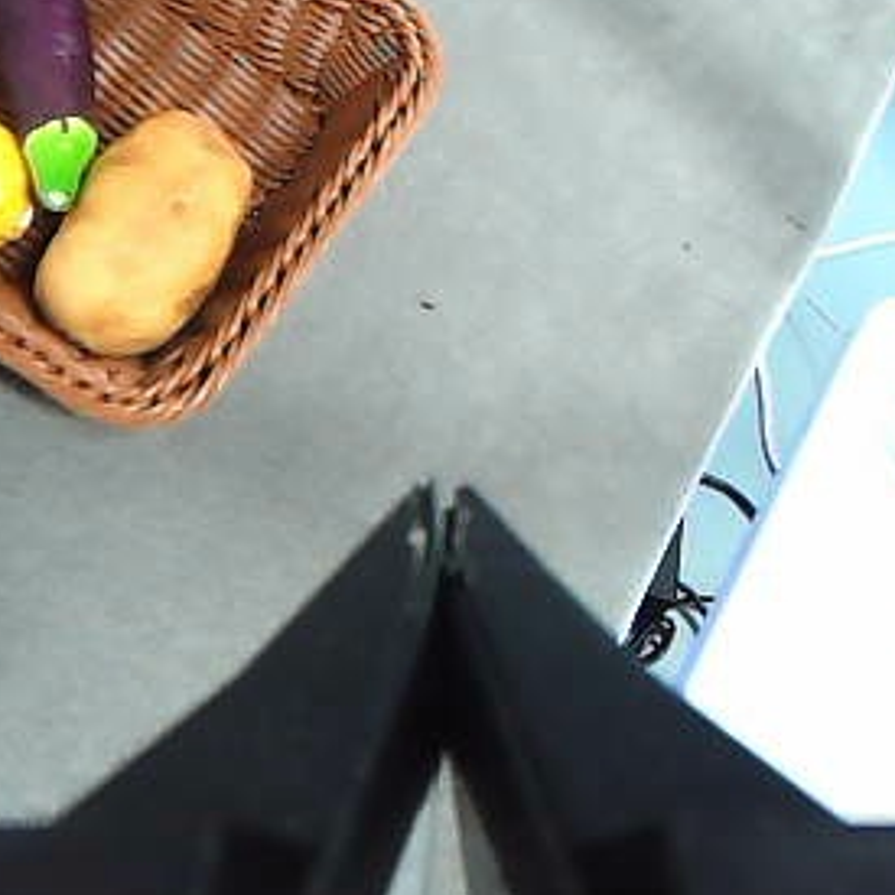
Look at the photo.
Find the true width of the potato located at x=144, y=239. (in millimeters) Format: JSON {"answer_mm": 54}
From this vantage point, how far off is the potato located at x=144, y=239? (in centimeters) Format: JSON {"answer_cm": 50.9}
